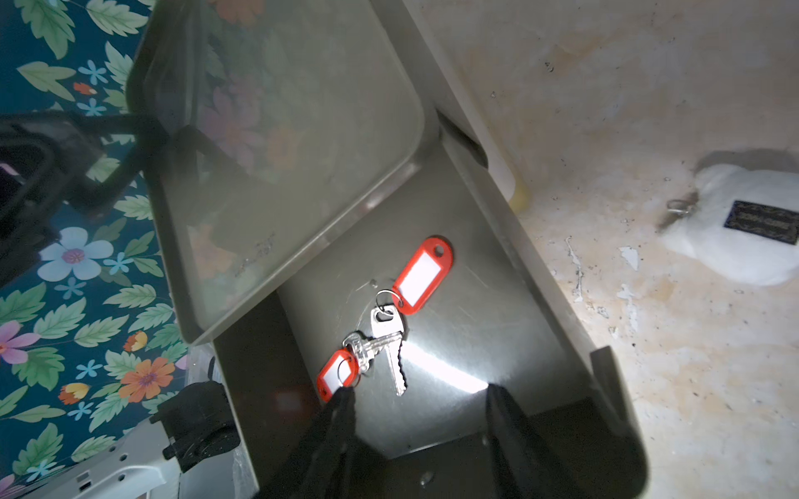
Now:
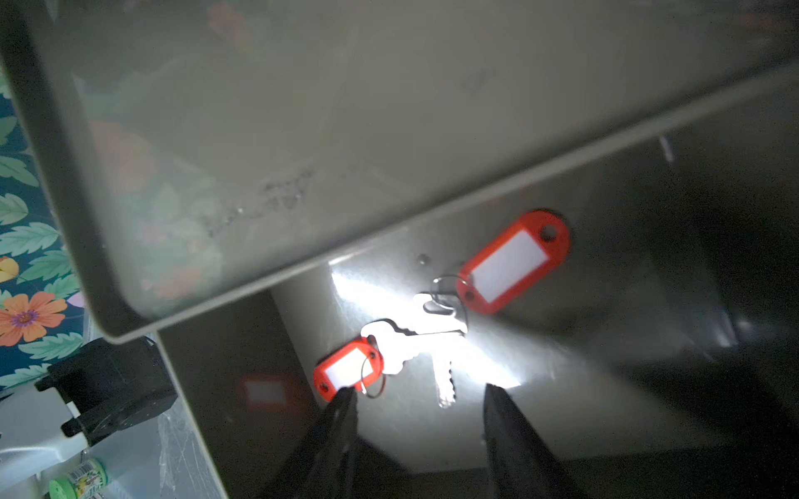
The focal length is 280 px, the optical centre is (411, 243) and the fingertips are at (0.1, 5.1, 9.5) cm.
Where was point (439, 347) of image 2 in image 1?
[390, 345]
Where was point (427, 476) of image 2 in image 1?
[398, 460]
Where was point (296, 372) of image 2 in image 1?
[308, 384]
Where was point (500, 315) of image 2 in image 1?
[421, 315]
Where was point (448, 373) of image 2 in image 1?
[398, 366]
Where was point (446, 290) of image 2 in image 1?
[387, 302]
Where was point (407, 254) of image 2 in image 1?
[363, 281]
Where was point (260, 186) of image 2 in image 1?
[255, 244]
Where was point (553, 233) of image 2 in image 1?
[441, 250]
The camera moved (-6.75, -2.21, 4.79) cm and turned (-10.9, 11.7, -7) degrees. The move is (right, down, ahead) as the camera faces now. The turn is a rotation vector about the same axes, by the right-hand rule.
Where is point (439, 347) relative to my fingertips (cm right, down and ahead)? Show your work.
Same point in image 1: (390, 345)
Lens distortion: small
Corrected for the turn = (390, 345) rotated by (10.9, -11.7, 7) degrees = (324, 284)
Shift in x = 324 - 439 = -115 px
Pixels from centre = 324 - 411 = -87 px
Depth = (focal length * move right - pixels from centre * move ahead) / shift = (280 * (-6.75) - (-87) * 4.79) / (-115) = (-1890 - (-416.73)) / (-115) = -1473.27 / (-115) = 12.8 cm
Right of the camera: about 1.3 cm
Down from the camera: about 4.4 cm
Offset = (right, down, depth) - fingertips = (1.3, 4.4, 12.8) - (0.1, 5.1, 9.5) = (1.2, -0.7, 3.3) cm
Between the fingers? no
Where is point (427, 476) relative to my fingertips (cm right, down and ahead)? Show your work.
Same point in image 1: (398, 460)
Lens distortion: small
Corrected for the turn = (398, 460) rotated by (10.9, -11.7, 7) degrees = (323, 385)
Shift in x = 323 - 427 = -104 px
Pixels from centre = 323 - 411 = -88 px
Depth = (focal length * move right - pixels from centre * move ahead) / shift = (280 * (-6.75) - (-88) * 4.79) / (-104) = (-1890 - (-421.52)) / (-104) = -1468.48 / (-104) = 14.1 cm
Right of the camera: about 0.8 cm
Down from the camera: about 11.0 cm
Offset = (right, down, depth) - fingertips = (0.8, 11.0, 14.1) - (0.1, 5.1, 9.5) = (0.7, 5.9, 4.6) cm
Between the fingers? no
